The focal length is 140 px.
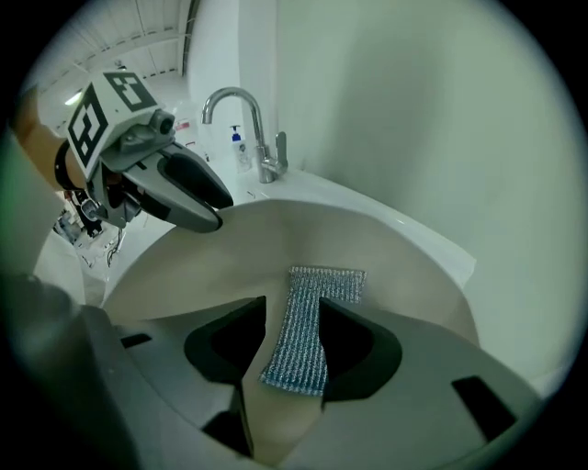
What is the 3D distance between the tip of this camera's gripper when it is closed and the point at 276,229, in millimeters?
92

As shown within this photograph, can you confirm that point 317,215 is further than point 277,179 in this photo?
No

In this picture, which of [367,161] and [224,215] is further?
[367,161]

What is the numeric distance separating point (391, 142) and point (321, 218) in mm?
279

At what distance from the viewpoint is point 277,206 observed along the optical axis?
16.6cm

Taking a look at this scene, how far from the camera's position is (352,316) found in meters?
0.06

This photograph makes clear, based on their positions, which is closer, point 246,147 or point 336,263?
point 336,263

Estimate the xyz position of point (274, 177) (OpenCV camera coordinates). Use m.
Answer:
(-0.060, -0.165, 0.392)

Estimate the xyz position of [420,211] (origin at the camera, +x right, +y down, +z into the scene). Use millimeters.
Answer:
(287, -50, 252)

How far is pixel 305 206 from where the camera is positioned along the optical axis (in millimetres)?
165

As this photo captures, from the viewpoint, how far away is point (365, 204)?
0.24 m

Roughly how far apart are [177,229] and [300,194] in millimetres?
274

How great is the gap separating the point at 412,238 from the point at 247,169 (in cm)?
54.5

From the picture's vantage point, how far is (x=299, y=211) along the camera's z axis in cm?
16.8

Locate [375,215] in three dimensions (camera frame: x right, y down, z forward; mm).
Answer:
(144, -32, 227)

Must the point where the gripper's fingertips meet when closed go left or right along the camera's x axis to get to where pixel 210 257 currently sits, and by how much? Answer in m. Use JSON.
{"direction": "left", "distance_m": 0.092}

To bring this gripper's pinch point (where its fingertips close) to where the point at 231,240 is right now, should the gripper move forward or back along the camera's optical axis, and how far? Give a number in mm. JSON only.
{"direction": "forward", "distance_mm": 53}

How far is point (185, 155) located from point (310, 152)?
423 mm

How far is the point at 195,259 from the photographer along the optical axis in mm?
138

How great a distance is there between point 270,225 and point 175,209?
0.346ft

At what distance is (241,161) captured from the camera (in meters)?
0.46

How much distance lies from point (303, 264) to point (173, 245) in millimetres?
160

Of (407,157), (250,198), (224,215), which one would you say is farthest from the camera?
(250,198)

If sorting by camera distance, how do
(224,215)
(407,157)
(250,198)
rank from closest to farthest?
(224,215)
(407,157)
(250,198)

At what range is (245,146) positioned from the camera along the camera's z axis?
1.438 feet

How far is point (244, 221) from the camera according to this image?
0.529 ft

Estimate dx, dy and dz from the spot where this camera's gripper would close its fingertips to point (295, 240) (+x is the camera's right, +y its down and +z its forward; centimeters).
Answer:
(0.8, -4.4, 7.6)
